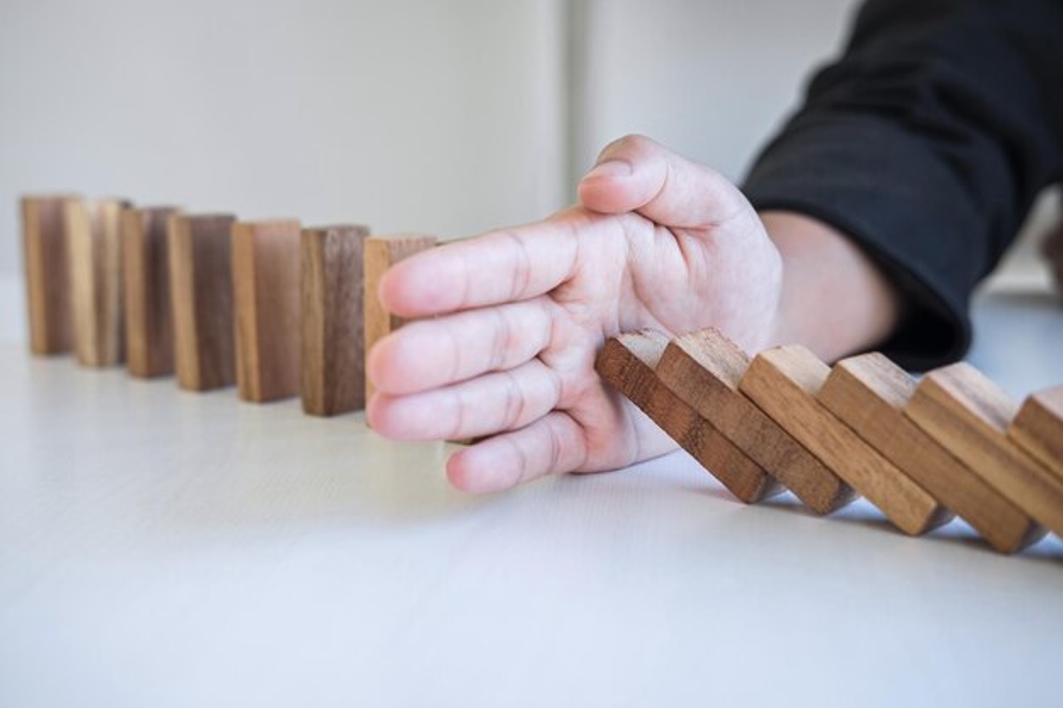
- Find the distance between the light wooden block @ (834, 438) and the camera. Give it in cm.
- 50.5 cm.
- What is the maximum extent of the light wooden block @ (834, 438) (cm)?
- 7.0 cm.
